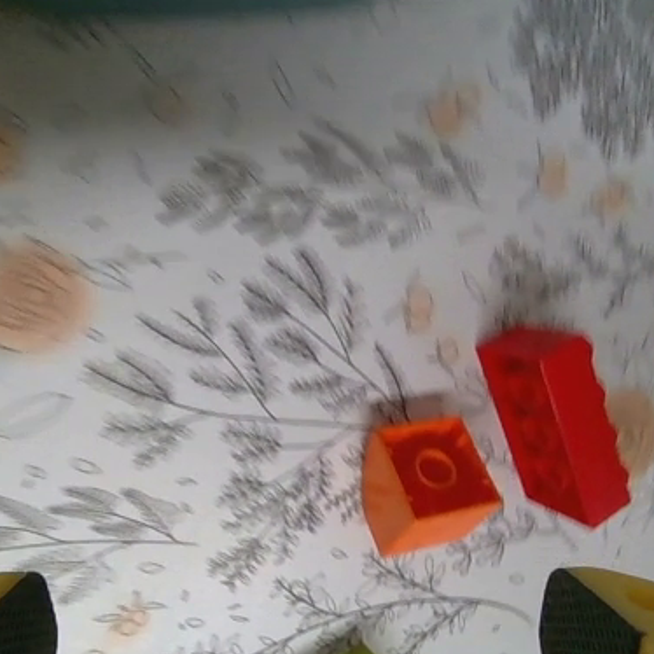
Measuring x from the photo's centre, increasing to the right, is the orange lego at pixel (427, 483)'s horizontal error positive or negative?
Answer: positive
If a tracker's offset is estimated x minus true x (rightward positive), and it put the estimate on the red lego at pixel (544, 385) when the truth was the orange lego at pixel (427, 483), is the offset negative or positive?
Answer: positive
Would the left arm have the shorter reach to the red lego at pixel (544, 385), if arms stood at the photo's left and right edges?
Answer: no
